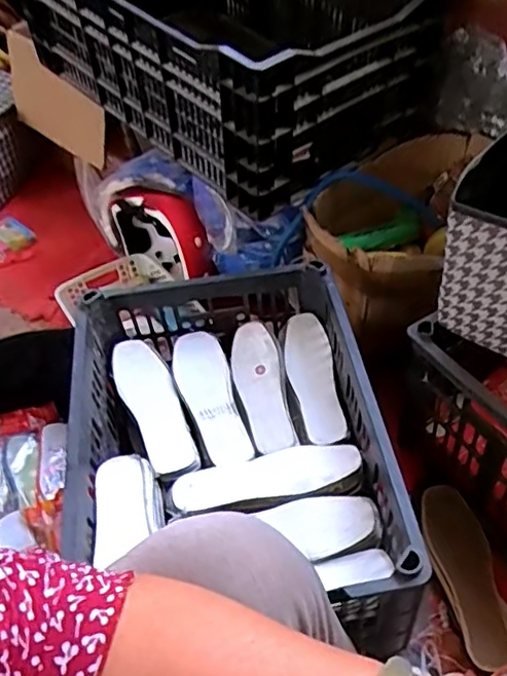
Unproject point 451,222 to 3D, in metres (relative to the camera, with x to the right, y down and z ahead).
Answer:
(0.214, -0.123, 0.660)

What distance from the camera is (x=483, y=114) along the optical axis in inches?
41.37

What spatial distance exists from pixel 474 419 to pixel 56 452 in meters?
0.633

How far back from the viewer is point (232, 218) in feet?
3.444

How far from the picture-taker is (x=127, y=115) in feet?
3.577

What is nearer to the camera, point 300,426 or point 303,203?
point 300,426

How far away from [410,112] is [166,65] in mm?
402

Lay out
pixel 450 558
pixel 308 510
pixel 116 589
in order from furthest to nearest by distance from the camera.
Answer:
pixel 450 558 → pixel 308 510 → pixel 116 589

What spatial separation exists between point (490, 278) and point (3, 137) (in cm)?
127.3

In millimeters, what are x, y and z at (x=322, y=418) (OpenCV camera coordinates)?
(91, 108, 799)

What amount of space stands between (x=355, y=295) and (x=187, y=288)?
0.250m

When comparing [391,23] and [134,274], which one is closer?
[391,23]

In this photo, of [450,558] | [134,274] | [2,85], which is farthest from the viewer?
[2,85]

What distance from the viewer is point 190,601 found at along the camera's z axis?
315 mm

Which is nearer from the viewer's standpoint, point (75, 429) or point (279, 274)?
point (75, 429)

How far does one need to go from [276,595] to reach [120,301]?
1.891 feet

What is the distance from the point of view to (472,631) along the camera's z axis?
744 mm

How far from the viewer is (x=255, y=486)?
2.384 feet

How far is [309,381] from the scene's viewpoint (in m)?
0.852

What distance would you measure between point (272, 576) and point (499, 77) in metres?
0.941

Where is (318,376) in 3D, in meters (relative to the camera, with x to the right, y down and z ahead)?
(0.091, 0.055, 0.847)

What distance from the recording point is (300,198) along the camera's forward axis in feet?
3.265

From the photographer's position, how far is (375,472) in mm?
693
